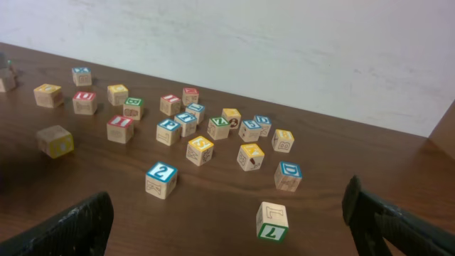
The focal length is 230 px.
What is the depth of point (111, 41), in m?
0.575
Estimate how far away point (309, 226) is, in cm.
30.2
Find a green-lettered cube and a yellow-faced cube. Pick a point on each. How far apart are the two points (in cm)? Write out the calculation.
Green-lettered cube: at (272, 226), depth ≈ 26.0 cm
Yellow-faced cube: at (200, 149), depth ≈ 34.3 cm
Gap across the image ≈ 12.0 cm
Depth gap = 34.3 − 26.0 = 8.3 cm
Total distance = √(gap across the image² + depth gap²) = √(12.0² + 8.3²) = 14.6 cm
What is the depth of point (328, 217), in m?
0.322
